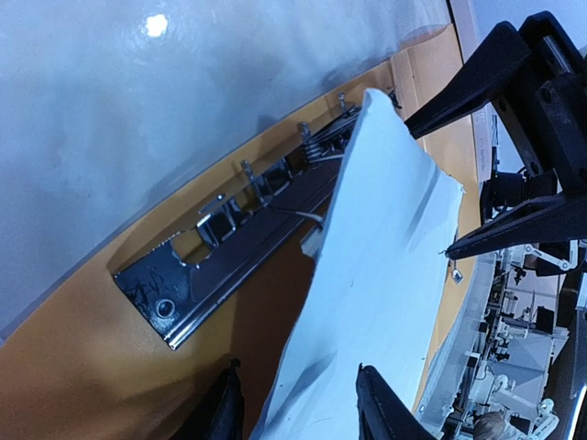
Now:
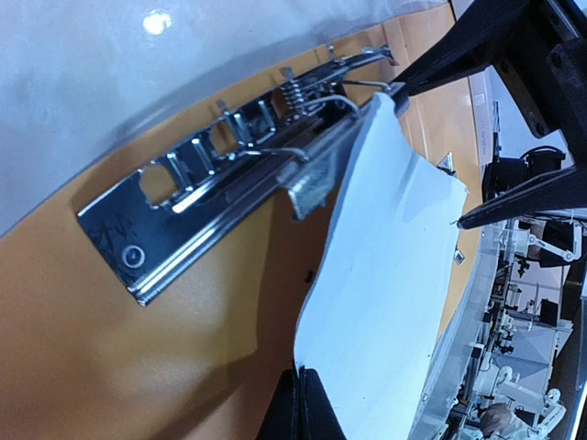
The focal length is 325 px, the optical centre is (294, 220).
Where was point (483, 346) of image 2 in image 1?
[479, 354]
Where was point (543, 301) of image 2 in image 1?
[539, 308]
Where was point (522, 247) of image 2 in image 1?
[518, 257]
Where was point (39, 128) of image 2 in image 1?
[73, 194]
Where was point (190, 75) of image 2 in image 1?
[214, 131]
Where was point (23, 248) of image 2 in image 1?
[64, 307]
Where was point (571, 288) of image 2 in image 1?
[567, 295]
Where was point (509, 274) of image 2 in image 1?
[505, 282]
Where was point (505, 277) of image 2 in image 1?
[502, 284]
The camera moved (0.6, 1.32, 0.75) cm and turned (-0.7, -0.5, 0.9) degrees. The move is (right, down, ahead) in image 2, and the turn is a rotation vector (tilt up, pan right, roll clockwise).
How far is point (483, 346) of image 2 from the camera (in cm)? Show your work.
Same point in image 1: (479, 354)
Lens distortion: too large to triangulate
Depth ~ 80.6 cm
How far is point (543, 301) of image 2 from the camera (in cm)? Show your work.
Same point in image 1: (539, 308)
Lens distortion: too large to triangulate
Depth ~ 288.8 cm
